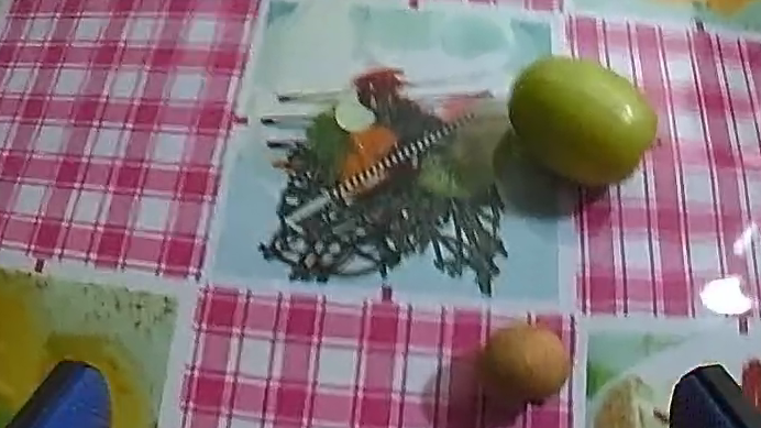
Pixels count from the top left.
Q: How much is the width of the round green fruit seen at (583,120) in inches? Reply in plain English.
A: I'd say 1.9in.
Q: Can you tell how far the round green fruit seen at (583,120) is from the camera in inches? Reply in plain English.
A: 7.9in or so.
